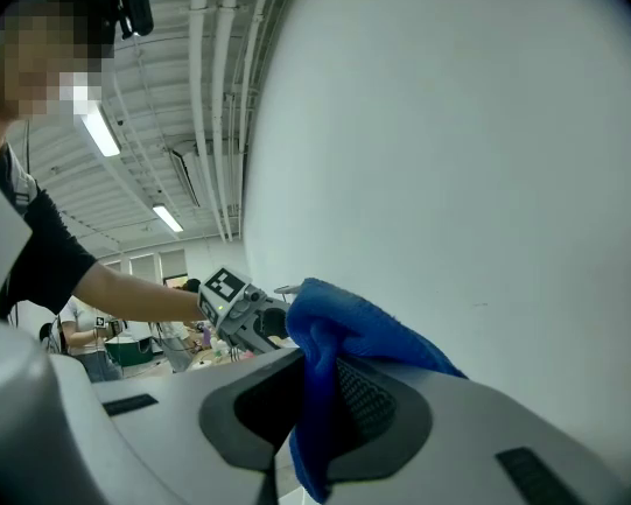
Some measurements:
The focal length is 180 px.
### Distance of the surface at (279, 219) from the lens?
104.8cm

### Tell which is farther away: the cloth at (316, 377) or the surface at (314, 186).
The surface at (314, 186)

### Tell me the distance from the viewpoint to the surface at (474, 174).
17.9cm

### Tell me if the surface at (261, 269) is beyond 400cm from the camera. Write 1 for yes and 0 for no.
0

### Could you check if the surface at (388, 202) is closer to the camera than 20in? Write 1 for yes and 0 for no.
1

